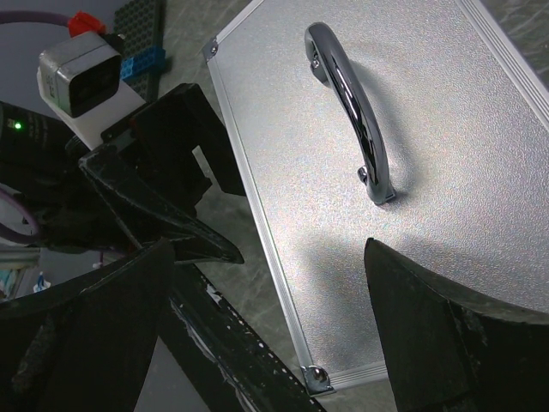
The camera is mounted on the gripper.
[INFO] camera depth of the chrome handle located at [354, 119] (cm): 14.2
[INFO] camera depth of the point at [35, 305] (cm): 7.5
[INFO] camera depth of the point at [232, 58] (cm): 24.3
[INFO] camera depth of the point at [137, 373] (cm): 11.2
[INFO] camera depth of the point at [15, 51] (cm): 57.2
